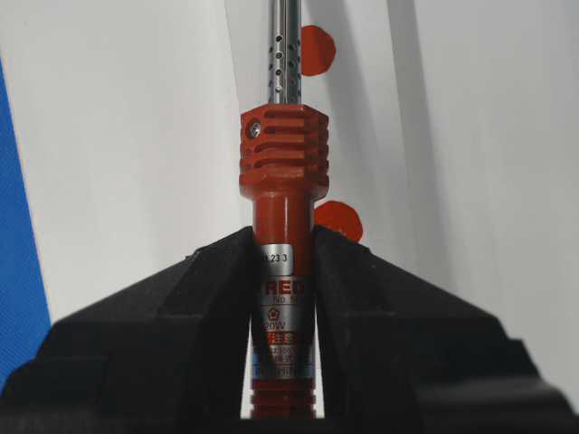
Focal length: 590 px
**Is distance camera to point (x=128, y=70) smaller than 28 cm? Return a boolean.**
true

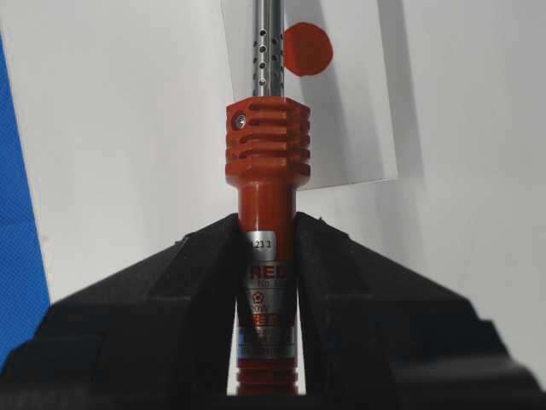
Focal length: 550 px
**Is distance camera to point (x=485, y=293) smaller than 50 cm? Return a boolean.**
true

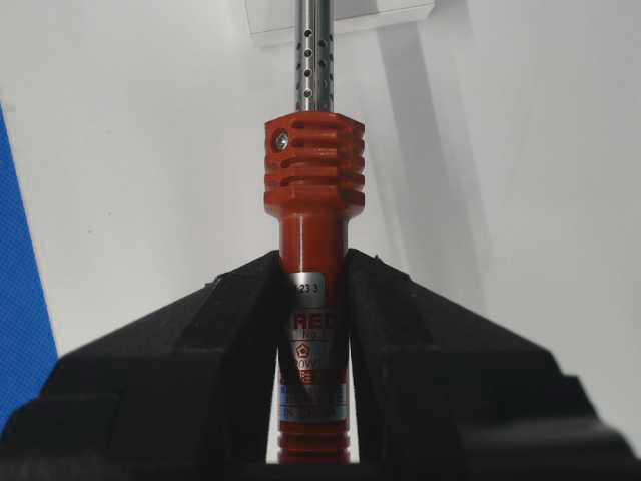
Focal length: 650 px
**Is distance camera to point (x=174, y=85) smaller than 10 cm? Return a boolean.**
false

